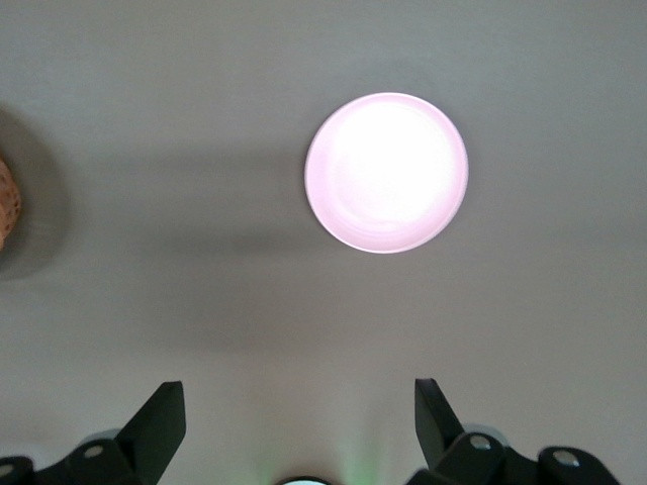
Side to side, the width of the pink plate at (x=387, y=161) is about 7.9 in.
